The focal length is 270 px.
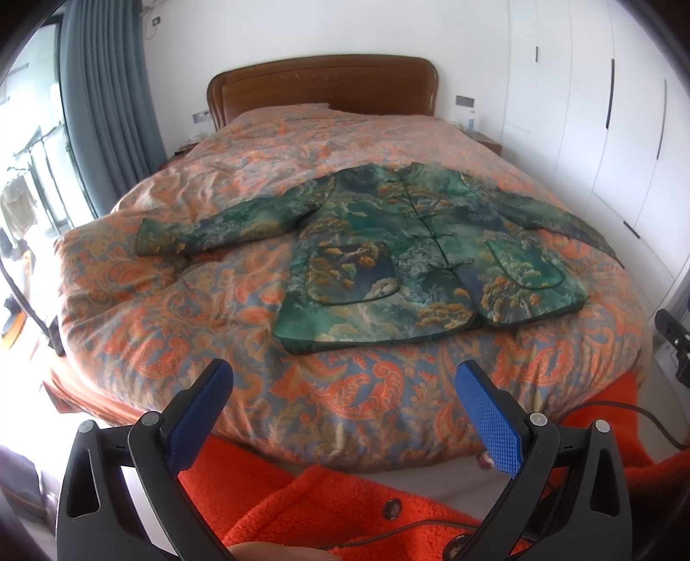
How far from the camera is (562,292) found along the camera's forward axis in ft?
1.075

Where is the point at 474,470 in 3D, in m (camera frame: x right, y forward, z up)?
(0.178, 0.257, -0.252)

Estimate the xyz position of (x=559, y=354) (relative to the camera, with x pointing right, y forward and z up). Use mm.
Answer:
(317, 279, -103)

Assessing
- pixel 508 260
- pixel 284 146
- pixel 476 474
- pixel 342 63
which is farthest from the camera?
pixel 342 63

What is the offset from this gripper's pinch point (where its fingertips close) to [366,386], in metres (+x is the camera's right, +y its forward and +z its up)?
(0.028, 0.160, -0.084)

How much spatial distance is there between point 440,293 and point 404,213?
0.845ft

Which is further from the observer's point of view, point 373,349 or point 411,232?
point 411,232

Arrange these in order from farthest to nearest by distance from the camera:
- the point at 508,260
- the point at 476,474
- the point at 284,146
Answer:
the point at 284,146
the point at 508,260
the point at 476,474

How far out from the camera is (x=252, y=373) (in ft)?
0.985

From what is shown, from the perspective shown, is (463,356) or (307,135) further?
(307,135)

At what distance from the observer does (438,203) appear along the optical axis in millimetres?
575

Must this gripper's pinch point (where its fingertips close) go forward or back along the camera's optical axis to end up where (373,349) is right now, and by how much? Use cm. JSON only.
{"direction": "forward", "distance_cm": 18.5}

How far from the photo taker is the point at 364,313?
33.2 centimetres

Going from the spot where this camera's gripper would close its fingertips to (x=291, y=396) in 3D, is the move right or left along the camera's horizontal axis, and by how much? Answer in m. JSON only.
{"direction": "left", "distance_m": 0.060}

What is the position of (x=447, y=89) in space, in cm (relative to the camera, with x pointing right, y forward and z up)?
(87.2, 163.6, 161.2)

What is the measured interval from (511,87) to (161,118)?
125.89 inches

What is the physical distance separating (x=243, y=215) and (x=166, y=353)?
353 millimetres

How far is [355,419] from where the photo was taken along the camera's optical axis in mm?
272

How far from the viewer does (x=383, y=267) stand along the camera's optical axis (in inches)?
15.50

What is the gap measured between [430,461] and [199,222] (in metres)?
0.638

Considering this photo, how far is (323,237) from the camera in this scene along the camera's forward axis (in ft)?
1.537

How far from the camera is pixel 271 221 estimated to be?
0.517m

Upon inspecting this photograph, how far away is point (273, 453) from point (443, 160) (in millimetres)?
1007

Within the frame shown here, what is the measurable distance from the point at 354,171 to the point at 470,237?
367mm

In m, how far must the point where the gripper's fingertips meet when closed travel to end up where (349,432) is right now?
0.191

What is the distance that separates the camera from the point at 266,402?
10.86 inches

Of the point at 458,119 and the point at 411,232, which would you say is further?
the point at 458,119
